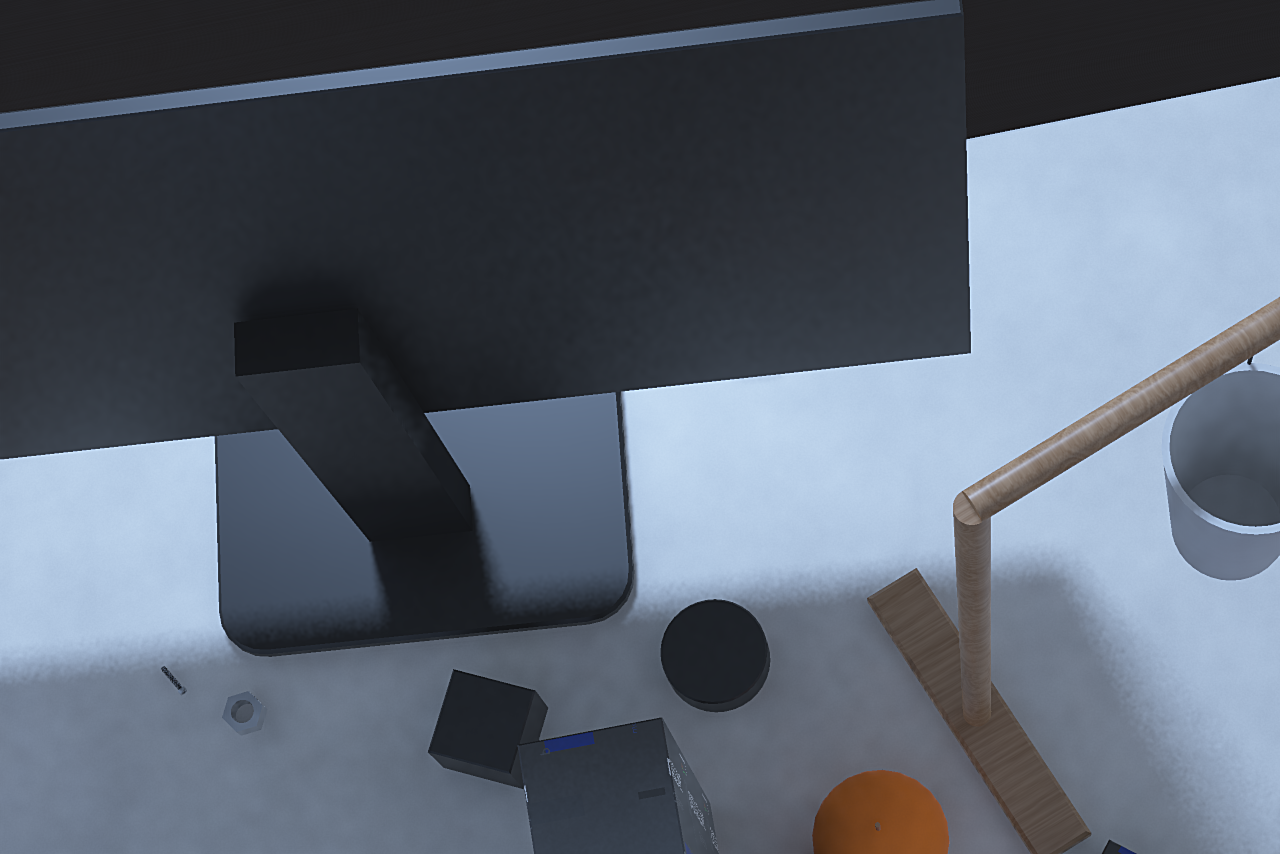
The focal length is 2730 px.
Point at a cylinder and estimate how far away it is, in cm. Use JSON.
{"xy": [715, 655], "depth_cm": 138.3}
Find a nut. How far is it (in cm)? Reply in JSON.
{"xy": [236, 704], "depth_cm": 142.2}
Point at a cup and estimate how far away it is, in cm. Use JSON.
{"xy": [1226, 473], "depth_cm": 115.2}
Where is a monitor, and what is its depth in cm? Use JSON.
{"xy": [472, 293], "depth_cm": 118.2}
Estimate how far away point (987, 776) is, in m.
1.358
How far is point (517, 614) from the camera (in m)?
1.415
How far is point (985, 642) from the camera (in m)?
1.200
